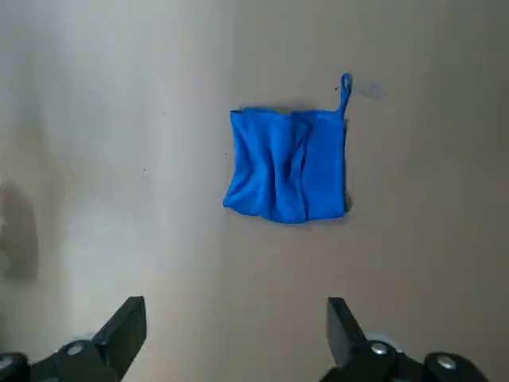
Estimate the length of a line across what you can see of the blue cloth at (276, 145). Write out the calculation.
Real span ≈ 14.3 cm
Endpoints: (234, 143), (343, 149)
Span in the image = √((343 − 234)² + (149 − 143)²) = 109 px
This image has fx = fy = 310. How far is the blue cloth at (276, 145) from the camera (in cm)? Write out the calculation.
Distance = focal length × real span / span in the image = 310 × 14.3 / 109 = 40.7 cm
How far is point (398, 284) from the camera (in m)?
0.451
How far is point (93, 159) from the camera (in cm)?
42.3
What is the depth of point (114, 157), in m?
0.421
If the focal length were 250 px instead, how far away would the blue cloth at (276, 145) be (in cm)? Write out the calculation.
Distance = focal length × real span / span in the image = 250 × 14.3 / 109 = 32.8 cm
